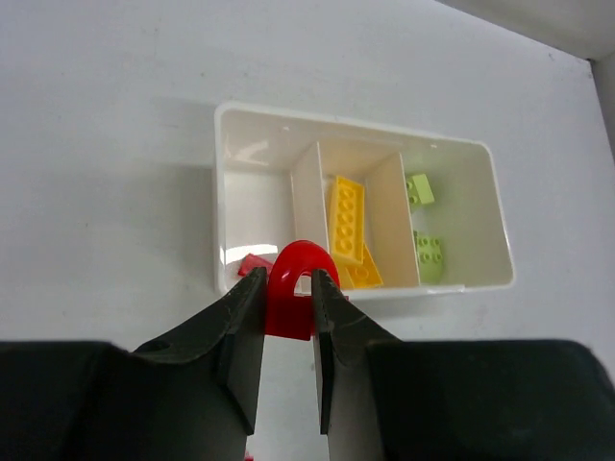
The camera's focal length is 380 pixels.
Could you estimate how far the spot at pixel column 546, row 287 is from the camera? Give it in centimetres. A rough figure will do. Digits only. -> 48
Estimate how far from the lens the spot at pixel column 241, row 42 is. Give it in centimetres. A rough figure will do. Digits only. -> 39
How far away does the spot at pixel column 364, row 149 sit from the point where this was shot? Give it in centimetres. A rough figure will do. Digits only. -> 34
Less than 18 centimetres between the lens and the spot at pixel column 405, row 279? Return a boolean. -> false
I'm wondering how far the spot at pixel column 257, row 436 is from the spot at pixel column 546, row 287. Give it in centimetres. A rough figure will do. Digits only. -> 41
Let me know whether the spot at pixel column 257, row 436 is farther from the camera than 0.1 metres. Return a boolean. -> true
